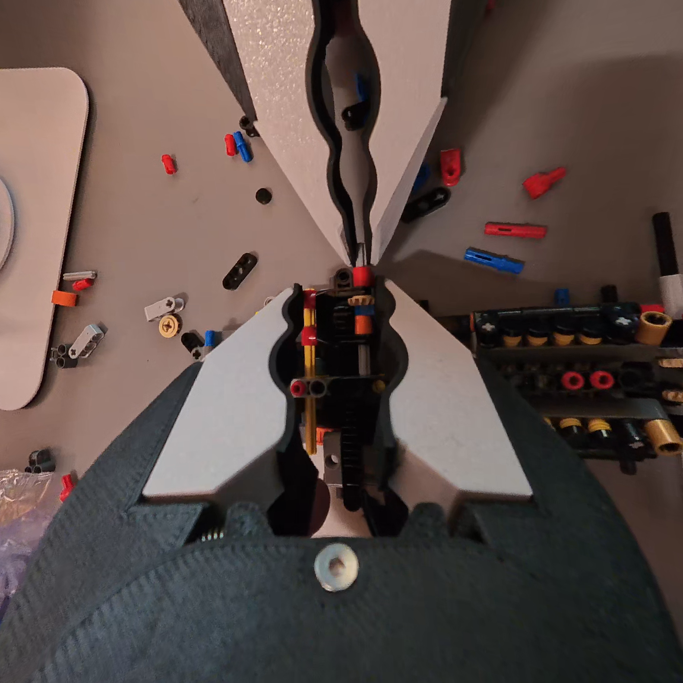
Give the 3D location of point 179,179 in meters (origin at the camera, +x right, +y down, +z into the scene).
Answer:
(-0.095, -0.095, 0.197)

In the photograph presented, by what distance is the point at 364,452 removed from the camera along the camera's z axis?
146 millimetres

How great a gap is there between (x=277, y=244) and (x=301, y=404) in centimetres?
8.7

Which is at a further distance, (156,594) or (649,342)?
(649,342)

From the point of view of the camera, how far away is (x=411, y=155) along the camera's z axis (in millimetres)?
112

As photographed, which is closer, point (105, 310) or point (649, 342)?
point (649, 342)

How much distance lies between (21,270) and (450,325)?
0.274m

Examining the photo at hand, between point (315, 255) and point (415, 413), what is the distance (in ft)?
0.387

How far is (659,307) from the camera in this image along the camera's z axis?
0.389 ft

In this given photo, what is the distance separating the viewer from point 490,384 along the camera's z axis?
0.086 m

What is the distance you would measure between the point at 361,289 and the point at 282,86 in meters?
0.074

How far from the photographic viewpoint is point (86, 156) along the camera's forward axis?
0.216m

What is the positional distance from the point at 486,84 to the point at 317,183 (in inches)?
3.94

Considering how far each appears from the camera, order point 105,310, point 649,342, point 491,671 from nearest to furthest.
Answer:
point 491,671, point 649,342, point 105,310

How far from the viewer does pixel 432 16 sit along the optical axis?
8.9 centimetres

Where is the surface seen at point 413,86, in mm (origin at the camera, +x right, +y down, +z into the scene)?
(21, -76, 99)

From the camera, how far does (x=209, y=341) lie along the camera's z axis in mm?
183

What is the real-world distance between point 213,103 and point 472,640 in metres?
0.242

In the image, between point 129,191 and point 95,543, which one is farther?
point 129,191

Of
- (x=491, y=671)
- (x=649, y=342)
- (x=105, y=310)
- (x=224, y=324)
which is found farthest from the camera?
(x=105, y=310)

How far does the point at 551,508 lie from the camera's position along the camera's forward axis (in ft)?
0.203

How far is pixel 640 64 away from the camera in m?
0.136

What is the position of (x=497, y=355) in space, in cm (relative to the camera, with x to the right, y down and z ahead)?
(5.5, 0.4, 12.4)
